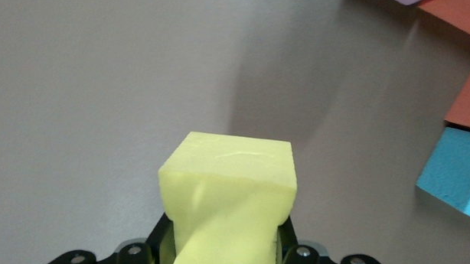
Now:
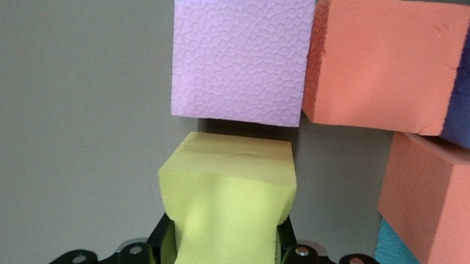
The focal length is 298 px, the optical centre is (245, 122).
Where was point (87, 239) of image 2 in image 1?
[196, 68]
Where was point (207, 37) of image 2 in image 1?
out of view
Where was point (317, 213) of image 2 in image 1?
[398, 107]
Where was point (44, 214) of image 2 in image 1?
[169, 31]
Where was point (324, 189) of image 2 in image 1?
[411, 88]
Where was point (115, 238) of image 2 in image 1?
[222, 75]
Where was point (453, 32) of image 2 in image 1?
out of view
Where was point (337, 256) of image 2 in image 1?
[399, 153]
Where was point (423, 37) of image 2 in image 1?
out of view
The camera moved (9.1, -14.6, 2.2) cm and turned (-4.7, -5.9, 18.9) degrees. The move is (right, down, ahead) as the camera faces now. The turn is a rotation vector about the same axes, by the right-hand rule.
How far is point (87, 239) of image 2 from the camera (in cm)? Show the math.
Same point in image 1: (196, 68)
Lens distortion: small
With the camera's turn undone = (196, 68) rotated by (4.7, 5.9, -18.9) degrees = (207, 58)
Shift in y = 58 - 239 = -181 px
Pixels from centre = 58 - 122 = -64 px
Depth = (focal length · move down - pixels from centre · move ahead) / shift = (298 · (-14.6) - (-64) · 2.2) / (-181) = (-4350.8 - (-140.8)) / (-181) = -4210 / (-181) = 23.3 cm
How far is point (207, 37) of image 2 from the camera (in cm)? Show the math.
Same point in image 1: out of view, so can't triangulate
Depth ≈ 13.0 cm
